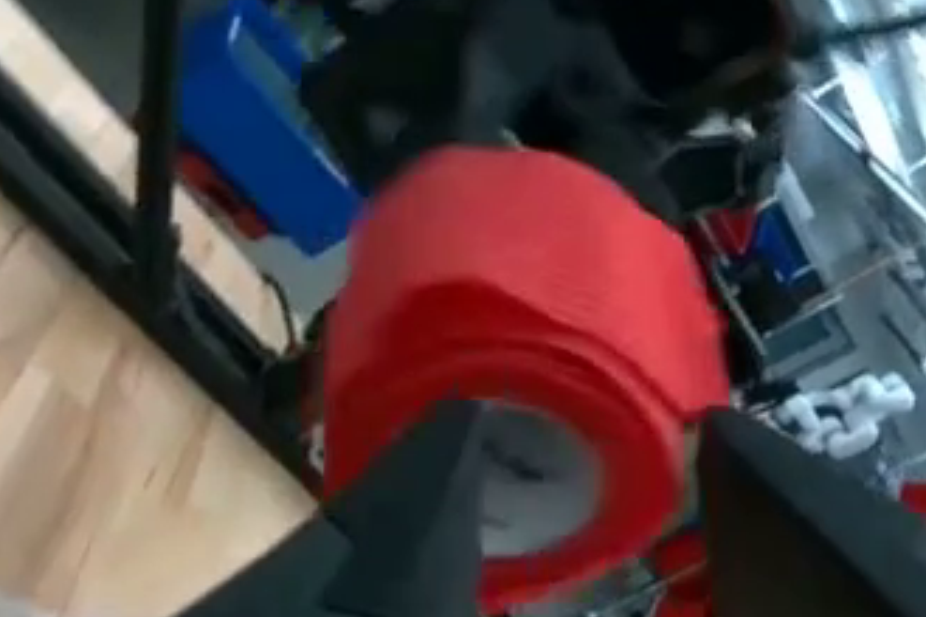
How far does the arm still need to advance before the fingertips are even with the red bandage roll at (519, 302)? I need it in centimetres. Around 1.9 centimetres
